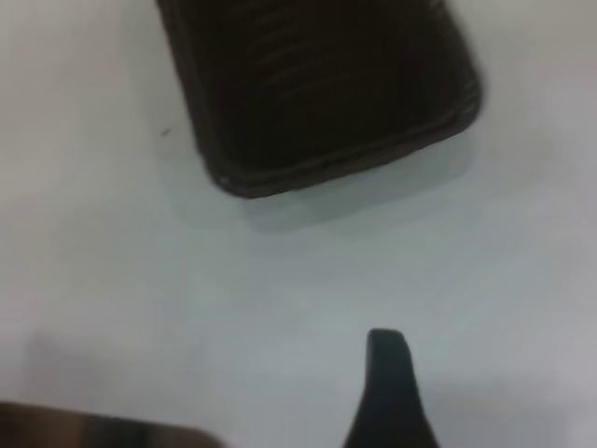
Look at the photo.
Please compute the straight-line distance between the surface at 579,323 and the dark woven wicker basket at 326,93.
It comes to 25.7 cm.
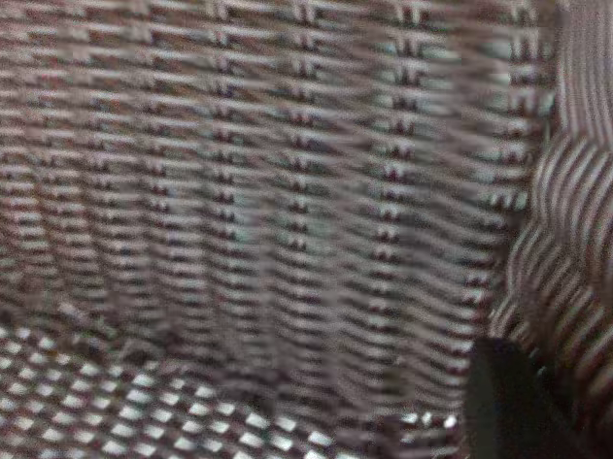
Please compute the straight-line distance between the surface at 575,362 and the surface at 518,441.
It comes to 4.1 cm.
